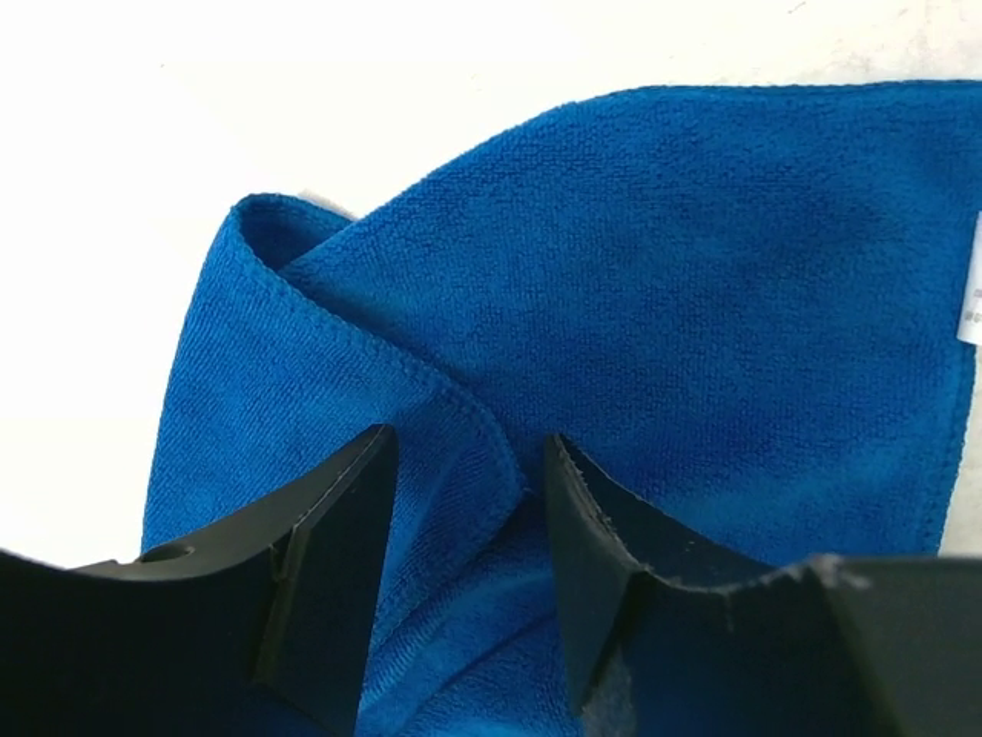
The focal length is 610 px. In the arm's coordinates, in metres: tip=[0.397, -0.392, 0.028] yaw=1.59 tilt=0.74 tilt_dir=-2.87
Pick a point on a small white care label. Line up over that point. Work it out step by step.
Small white care label: at (970, 326)
Going straight down, the gripper lands at: (467, 444)
Offset right in the image ≈ 0.107 m
Offset up in the image ≈ 0.032 m
Image right, in the arm's axes = (cos(yaw), sin(yaw)) = (cos(1.59), sin(1.59)) = (-0.019, 1.000)
Image up, in the arm's axes = (-sin(yaw), cos(yaw)) = (-1.000, -0.019)
Move = offset right * image right + offset up * image up = 0.107 * (-0.019, 1.000) + 0.032 * (-1.000, -0.019) = (-0.034, 0.106) m
New position = tip + move = (0.397, -0.392) + (-0.034, 0.106) = (0.363, -0.286) m
Distance to move = sqrt((-0.034)^2 + 0.106^2) = 0.111 m
Lined up before the move (within 0.02 m)? 0.111 >= 0.02, so no
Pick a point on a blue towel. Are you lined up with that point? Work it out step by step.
Blue towel: at (703, 283)
Going straight down, the gripper lands at: (467, 444)
Offset right in the image ≈ 0.054 m
Offset up in the image ≈ 0.040 m
Image right, in the arm's axes = (cos(yaw), sin(yaw)) = (cos(1.59), sin(1.59)) = (-0.019, 1.000)
Image up, in the arm's axes = (-sin(yaw), cos(yaw)) = (-1.000, -0.019)
Move = offset right * image right + offset up * image up = 0.054 * (-0.019, 1.000) + 0.040 * (-1.000, -0.019) = (-0.041, 0.053) m
New position = tip + move = (0.397, -0.392) + (-0.041, 0.053) = (0.356, -0.339) m
Distance to move = sqrt((-0.041)^2 + 0.053^2) = 0.067 m
Lined up (within 0.02 m)? 0.067 >= 0.02, so no
